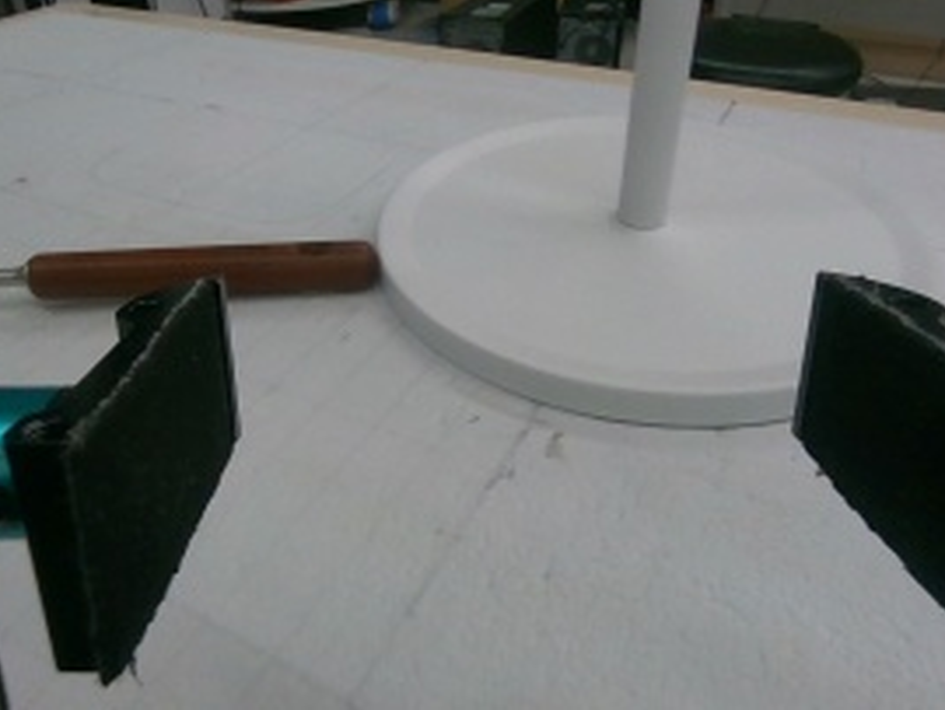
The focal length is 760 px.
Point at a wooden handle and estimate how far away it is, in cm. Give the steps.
Pixel: (316, 264)
Edges: (26, 278), (375, 265)
Apparent size = √((375 - 26)² + (278 - 265)²) = 349 px
True size ≈ 12.4 cm
Distance = focal length · true size / apparent size = 760 · 12.4 / 349 = 27.0 cm
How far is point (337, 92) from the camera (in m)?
0.464
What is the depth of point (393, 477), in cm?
20.7
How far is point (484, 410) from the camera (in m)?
0.228
